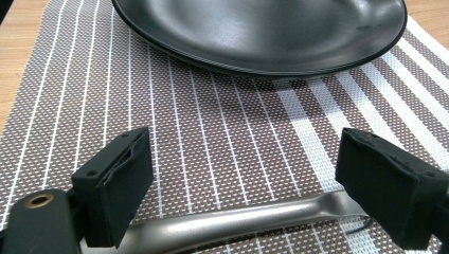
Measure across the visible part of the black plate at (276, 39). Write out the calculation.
Physical span ≈ 14.7 cm
Opposite edges: (145, 39), (398, 39)
Span in pixels = 398 − 145 = 253 px
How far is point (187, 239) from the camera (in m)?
0.08
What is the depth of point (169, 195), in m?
0.10
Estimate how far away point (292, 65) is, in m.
0.14
